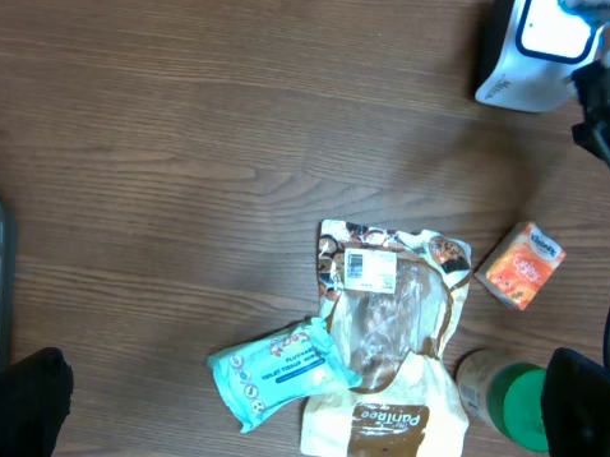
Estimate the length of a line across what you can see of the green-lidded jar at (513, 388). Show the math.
True size ≈ 6.0 cm
Edges: (494, 427), (526, 363)
Size in pixels = sqrt((526 - 494)^2 + (427 - 363)^2) = 72 px
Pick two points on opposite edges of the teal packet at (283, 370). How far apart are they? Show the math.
True size ≈ 11.5 cm
Edges: (222, 396), (336, 348)
Size in pixels = sqrt((336 - 222)^2 + (396 - 348)^2) = 124 px
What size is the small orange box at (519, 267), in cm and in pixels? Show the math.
True size ≈ 7.8 cm
Edges: (495, 296), (547, 236)
Size in pixels = sqrt((547 - 495)^2 + (296 - 236)^2) = 79 px
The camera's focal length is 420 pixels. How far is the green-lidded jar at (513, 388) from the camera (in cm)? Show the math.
Distance = focal length * true size / size in pixels = 420 * 6.0 / 72 = 35.0 cm
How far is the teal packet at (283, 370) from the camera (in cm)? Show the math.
Distance = focal length * true size / size in pixels = 420 * 11.5 / 124 = 39.0 cm
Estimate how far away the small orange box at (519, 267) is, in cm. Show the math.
Distance = focal length * true size / size in pixels = 420 * 7.8 / 79 = 41.5 cm
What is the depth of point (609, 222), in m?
0.444
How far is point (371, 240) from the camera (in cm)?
40.5
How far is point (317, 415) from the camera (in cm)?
38.4
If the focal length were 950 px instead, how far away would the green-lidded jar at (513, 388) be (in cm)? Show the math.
Distance = focal length * true size / size in pixels = 950 * 6.0 / 72 = 79.2 cm
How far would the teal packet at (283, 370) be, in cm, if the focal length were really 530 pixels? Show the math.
Distance = focal length * true size / size in pixels = 530 * 11.5 / 124 = 49.2 cm
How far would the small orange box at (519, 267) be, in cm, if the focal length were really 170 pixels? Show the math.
Distance = focal length * true size / size in pixels = 170 * 7.8 / 79 = 16.8 cm
